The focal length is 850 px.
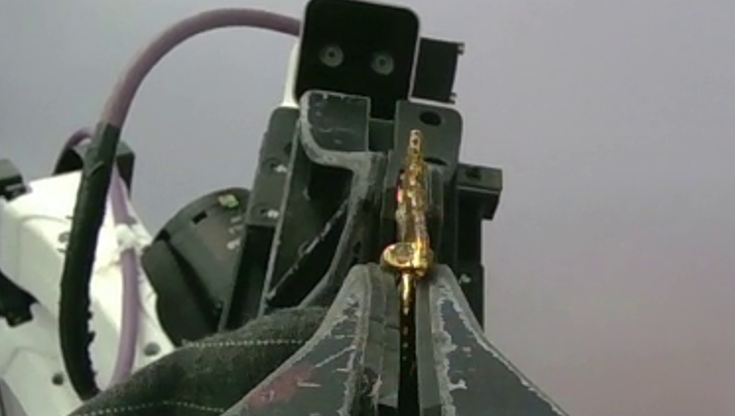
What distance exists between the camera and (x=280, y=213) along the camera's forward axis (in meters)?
0.24

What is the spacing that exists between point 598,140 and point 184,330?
0.48 m

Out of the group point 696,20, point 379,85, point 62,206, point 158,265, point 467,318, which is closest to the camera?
point 467,318

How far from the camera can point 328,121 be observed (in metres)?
0.26

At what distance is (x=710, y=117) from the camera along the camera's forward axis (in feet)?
2.34

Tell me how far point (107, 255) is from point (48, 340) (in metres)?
0.08

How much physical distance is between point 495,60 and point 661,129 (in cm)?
15.5

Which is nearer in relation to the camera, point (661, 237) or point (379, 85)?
point (379, 85)

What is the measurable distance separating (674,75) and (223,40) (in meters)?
0.38

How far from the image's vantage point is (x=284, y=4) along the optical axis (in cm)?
71.3

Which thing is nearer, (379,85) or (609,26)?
(379,85)

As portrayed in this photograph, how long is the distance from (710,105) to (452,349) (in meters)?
0.68

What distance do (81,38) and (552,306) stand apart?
46.6 cm

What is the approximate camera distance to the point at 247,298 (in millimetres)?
236

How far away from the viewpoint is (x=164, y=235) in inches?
13.63

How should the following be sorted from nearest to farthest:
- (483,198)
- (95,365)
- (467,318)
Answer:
(467,318)
(483,198)
(95,365)

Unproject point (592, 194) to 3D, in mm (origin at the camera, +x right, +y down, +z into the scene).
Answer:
(196, -12, 731)

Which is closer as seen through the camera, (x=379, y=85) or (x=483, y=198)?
(x=483, y=198)

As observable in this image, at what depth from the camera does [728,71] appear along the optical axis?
703mm

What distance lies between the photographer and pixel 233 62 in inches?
28.53

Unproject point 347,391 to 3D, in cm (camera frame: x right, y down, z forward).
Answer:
(-0.2, 1.9, 9.1)

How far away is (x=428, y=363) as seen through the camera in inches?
3.95

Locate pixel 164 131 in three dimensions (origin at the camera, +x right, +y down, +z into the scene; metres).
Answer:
(-0.172, -0.066, 0.741)
